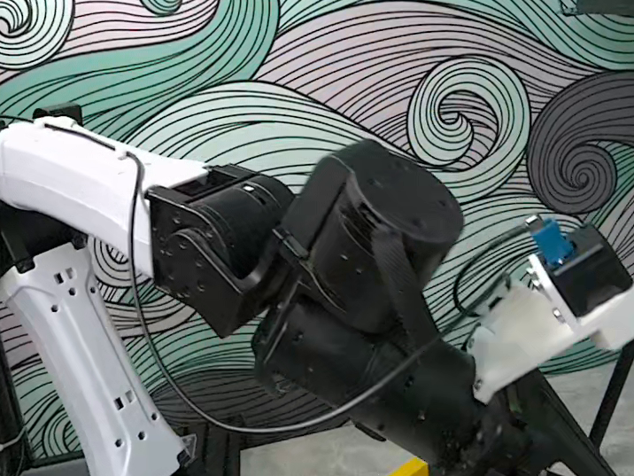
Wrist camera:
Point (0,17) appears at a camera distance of 66.5 cm.
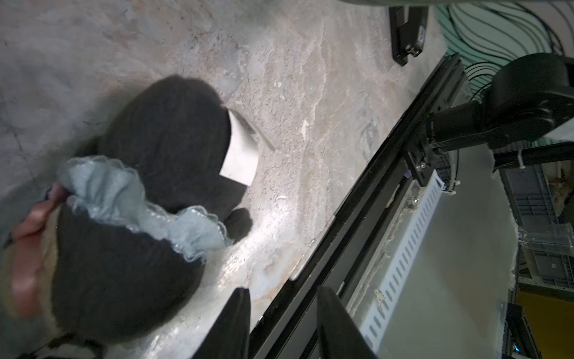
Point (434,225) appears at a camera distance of 32.5 cm.
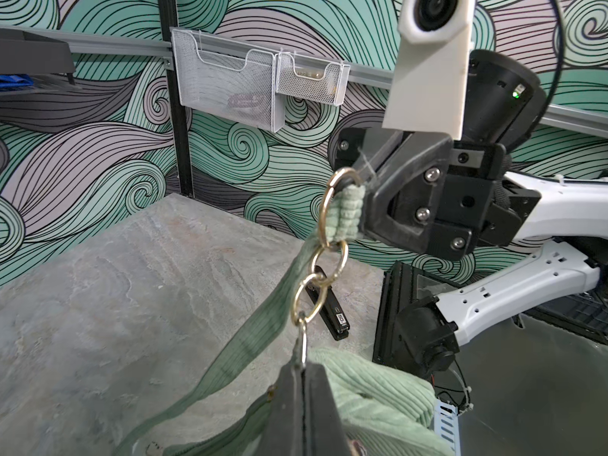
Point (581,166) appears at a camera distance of 49.7 cm.
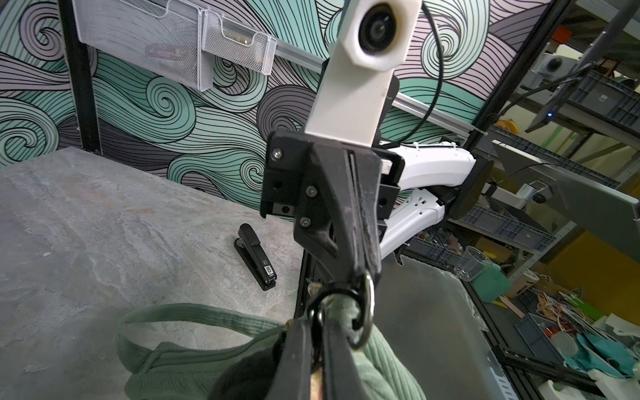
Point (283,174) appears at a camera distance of 15.5 cm.
